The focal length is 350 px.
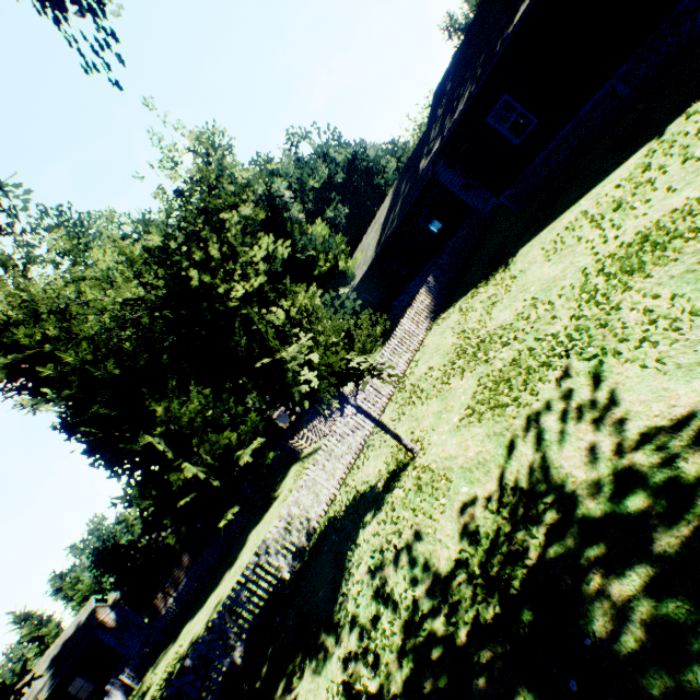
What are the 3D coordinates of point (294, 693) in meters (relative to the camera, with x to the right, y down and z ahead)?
(-1.06, 6.61, 6.72)

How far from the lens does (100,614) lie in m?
30.4

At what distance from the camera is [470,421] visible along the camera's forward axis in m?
6.87

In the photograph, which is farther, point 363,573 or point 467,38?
point 467,38

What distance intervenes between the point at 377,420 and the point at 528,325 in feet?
12.7

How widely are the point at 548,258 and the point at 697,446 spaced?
6.83 meters

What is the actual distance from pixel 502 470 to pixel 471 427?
1.29 m

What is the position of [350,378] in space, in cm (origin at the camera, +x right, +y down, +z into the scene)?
(1, 67, 814)

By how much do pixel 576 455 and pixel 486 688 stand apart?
269 cm

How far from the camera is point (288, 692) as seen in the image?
691cm

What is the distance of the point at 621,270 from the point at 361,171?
3912cm

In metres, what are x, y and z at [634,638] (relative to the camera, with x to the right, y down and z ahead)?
(2.22, 2.25, 2.73)

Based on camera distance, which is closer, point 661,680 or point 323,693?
point 661,680

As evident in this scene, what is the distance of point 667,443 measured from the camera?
3.51m

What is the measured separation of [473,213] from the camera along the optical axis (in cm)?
2033

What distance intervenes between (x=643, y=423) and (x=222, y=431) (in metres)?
23.7

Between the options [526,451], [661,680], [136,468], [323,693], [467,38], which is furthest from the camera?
[136,468]

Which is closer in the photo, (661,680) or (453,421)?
(661,680)

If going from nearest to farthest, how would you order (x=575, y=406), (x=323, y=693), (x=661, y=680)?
(x=661, y=680) → (x=575, y=406) → (x=323, y=693)

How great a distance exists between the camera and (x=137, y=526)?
20375 mm

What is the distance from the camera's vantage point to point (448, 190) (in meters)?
20.5

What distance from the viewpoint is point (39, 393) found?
71.2 ft

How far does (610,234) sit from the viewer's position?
6926 mm
